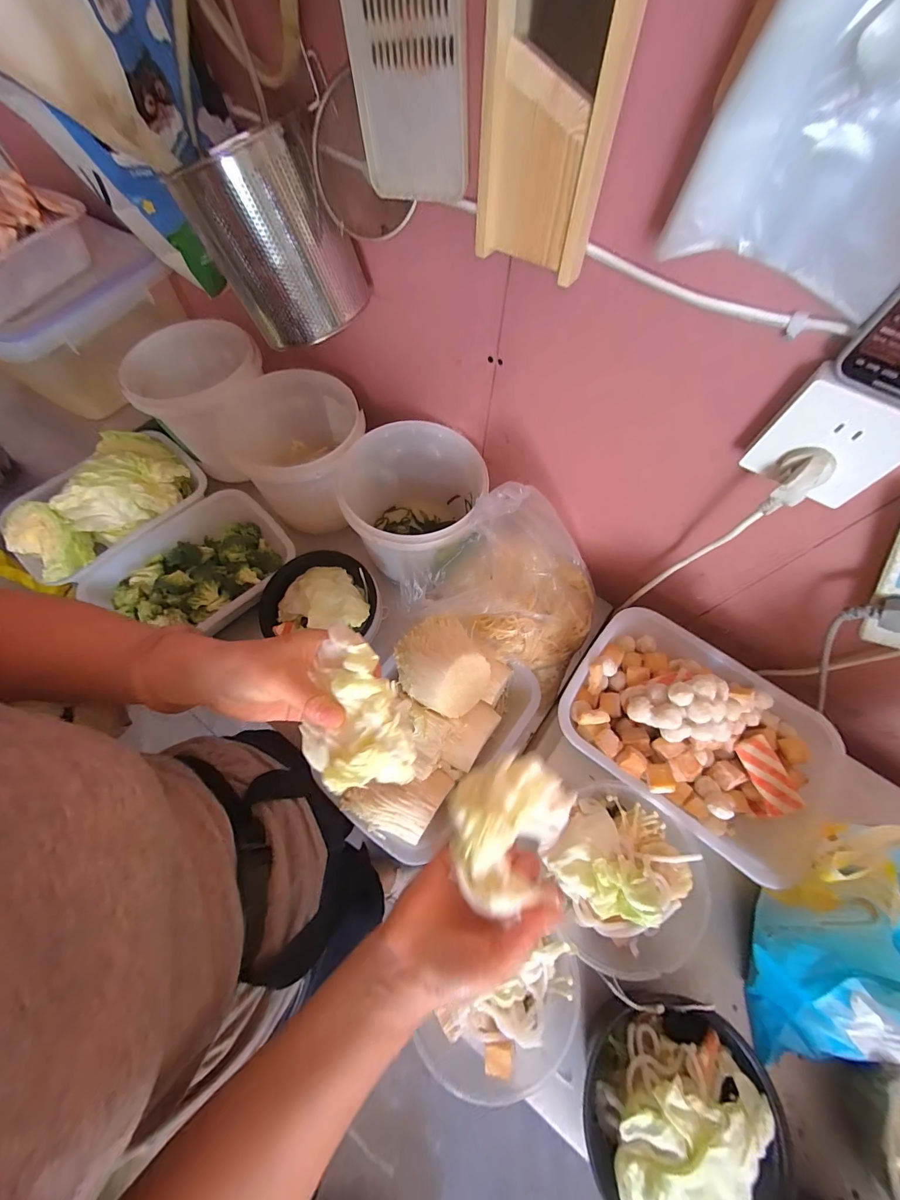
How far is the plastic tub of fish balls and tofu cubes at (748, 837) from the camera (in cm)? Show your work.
Endpoints: (590, 647), (828, 824)
Physical size ≈ 33.9 cm
Size in the image = √((828 − 590)² + (824 − 647)²) = 297 px
Focal length ≈ 390 px
Depth = focal length × physical size / size in the image = 390 × 33.9 / 297 = 44.5 cm
